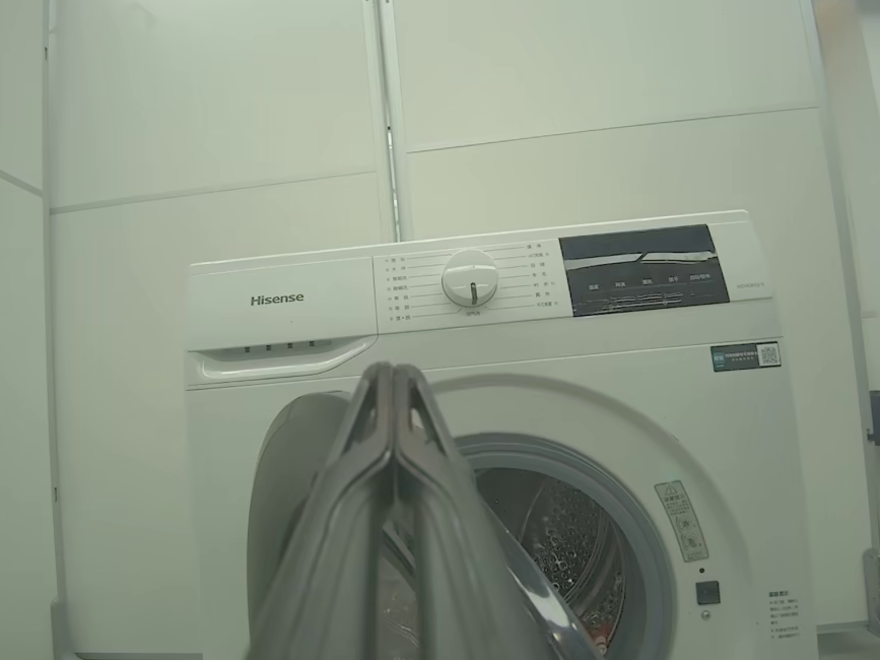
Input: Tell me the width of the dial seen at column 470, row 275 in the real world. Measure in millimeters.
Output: From the image, the width of the dial seen at column 470, row 275 is estimated at 48 millimetres.
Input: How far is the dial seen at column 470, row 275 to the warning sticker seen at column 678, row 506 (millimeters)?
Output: The real-world distance between the dial seen at column 470, row 275 and the warning sticker seen at column 678, row 506 is approximately 274 millimetres.
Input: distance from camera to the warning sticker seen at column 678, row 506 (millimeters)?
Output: Measured from the camera, the warning sticker seen at column 678, row 506 is 430 millimetres away.
